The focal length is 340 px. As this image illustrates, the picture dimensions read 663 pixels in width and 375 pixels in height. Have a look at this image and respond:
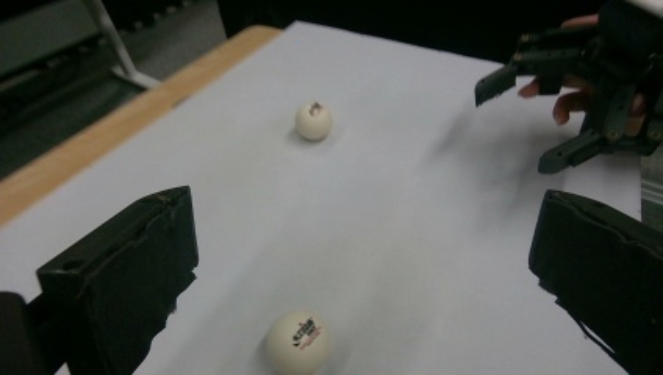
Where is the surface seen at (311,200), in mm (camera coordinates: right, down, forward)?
(-19, 12, 320)

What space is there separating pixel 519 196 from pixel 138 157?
0.392 m

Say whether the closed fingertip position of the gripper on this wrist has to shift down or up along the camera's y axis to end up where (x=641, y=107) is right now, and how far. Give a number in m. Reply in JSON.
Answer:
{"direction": "up", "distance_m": 0.066}

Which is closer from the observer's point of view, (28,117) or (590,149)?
(590,149)

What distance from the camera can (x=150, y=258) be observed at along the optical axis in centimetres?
6.9

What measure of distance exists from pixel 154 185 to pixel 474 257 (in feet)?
1.009

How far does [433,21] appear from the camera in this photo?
0.679 meters

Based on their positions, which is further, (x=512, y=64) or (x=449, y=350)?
(x=512, y=64)

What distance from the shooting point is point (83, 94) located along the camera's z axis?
5.331 ft

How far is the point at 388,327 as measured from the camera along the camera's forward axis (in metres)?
0.241

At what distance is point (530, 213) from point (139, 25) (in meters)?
2.403

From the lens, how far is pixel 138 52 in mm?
1848

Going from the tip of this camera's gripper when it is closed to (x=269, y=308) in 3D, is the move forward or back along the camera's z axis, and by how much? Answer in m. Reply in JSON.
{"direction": "forward", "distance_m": 0.139}

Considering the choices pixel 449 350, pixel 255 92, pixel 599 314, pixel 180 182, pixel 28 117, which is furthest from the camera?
pixel 28 117

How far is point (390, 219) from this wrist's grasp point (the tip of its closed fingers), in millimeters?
196

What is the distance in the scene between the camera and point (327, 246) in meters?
0.287

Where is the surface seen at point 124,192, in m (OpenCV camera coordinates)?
(-0.205, 0.005, 0.333)

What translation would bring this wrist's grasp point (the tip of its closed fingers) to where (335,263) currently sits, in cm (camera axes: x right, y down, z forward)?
(-0.7, 5.4, 16.2)

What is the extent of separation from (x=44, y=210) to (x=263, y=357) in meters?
0.263

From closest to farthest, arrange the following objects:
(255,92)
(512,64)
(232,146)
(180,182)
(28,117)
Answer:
(512,64)
(180,182)
(232,146)
(255,92)
(28,117)

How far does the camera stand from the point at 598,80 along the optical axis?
0.265m

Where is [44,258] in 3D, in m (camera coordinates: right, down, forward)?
(-0.243, 0.060, 0.285)

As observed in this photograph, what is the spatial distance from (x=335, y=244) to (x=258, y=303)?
7.7 centimetres

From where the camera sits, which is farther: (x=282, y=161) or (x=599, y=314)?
(x=282, y=161)

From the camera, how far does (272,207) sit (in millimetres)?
316

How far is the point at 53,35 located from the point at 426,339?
1769 millimetres

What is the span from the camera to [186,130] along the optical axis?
39.6 centimetres
